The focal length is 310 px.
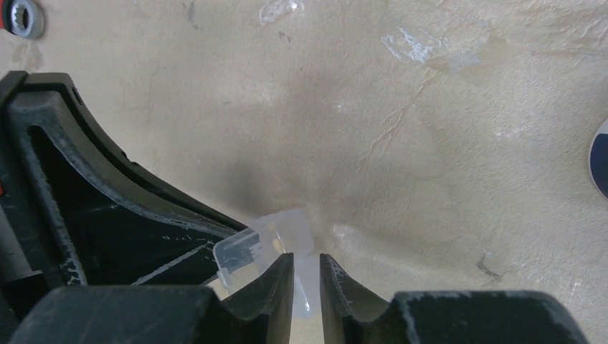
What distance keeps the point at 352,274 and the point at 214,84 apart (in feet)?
0.48

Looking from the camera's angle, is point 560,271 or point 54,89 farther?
point 560,271

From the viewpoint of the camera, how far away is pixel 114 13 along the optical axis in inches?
8.89

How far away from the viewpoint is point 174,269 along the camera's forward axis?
0.465ft

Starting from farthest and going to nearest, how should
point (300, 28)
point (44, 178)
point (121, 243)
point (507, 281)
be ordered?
point (300, 28) → point (507, 281) → point (121, 243) → point (44, 178)

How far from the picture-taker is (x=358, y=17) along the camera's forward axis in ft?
0.52

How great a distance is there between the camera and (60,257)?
0.10 m

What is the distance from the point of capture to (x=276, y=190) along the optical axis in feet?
0.64

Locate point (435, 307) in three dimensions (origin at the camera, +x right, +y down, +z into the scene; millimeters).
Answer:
(13, 13, 32)

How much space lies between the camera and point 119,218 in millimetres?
119

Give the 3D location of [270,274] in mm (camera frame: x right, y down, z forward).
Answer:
(-13, 34, 105)

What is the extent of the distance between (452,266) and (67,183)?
0.17m

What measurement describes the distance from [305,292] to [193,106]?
0.14 m

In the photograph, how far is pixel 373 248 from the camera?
175 mm

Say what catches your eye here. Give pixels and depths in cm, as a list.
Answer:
- container (283,229): 18.5 cm
- open lid (240,254): 15.8 cm

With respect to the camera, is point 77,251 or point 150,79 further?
point 150,79

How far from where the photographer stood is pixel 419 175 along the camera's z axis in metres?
0.16

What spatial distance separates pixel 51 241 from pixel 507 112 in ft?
0.60
